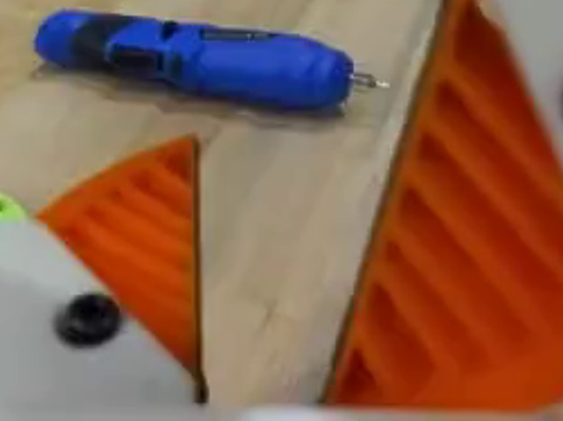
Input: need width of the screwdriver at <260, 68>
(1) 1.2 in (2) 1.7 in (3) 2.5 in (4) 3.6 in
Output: 2
